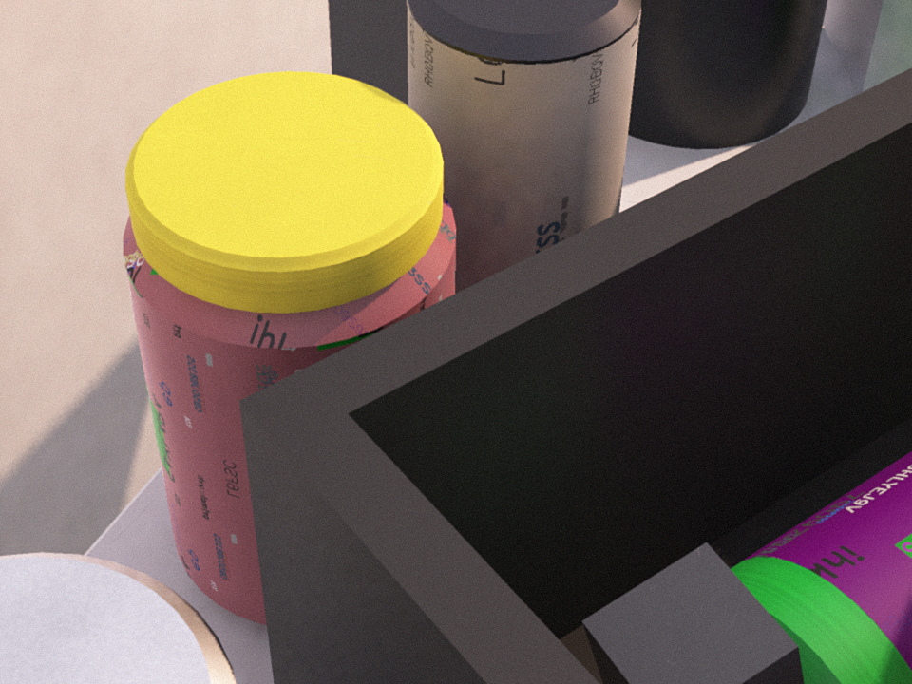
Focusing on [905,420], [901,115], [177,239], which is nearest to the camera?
[177,239]

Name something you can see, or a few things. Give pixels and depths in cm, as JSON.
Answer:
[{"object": "jar", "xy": [268, 275], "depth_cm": 31.1}]

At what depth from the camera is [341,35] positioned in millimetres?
1766

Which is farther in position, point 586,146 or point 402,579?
point 586,146

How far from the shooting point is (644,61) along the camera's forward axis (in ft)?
1.695

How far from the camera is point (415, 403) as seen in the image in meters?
0.295

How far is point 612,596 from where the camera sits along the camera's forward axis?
394mm

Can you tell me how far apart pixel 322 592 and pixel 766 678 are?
8.1 centimetres

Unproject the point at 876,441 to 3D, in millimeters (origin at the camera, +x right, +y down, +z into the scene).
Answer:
(115, 27, 438)

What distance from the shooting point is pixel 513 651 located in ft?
0.816

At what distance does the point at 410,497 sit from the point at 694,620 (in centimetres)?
6.2

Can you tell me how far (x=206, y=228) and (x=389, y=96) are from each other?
0.185ft

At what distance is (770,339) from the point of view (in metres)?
0.366

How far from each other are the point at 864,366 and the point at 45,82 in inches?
17.38

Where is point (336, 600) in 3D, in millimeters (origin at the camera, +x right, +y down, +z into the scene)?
(-21, 47, 288)

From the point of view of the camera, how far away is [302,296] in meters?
0.315

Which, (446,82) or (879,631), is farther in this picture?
(446,82)

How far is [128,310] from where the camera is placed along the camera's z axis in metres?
0.849
